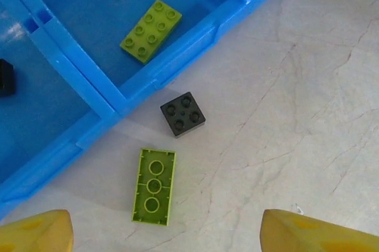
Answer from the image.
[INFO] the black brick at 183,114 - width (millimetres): 31
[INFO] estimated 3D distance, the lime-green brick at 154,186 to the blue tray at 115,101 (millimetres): 84
